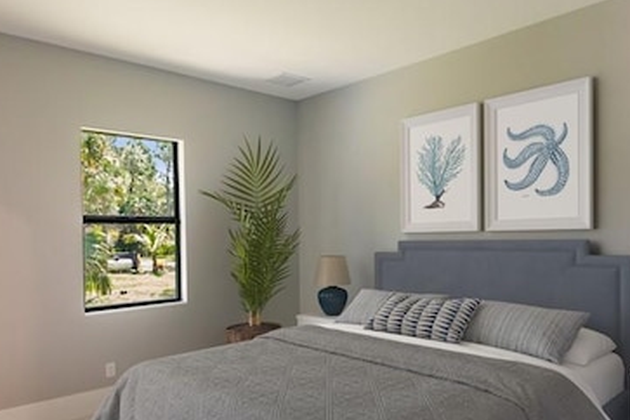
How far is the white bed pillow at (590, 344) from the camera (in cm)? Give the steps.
Opposite edges: (569, 349), (616, 349)
Real size ≈ 24.9 cm
Apparent size = 616 - 569 = 47 px
Focal length ≈ 520 px
Distance = focal length × real size / apparent size = 520 × 24.9 / 47 = 275.5 cm
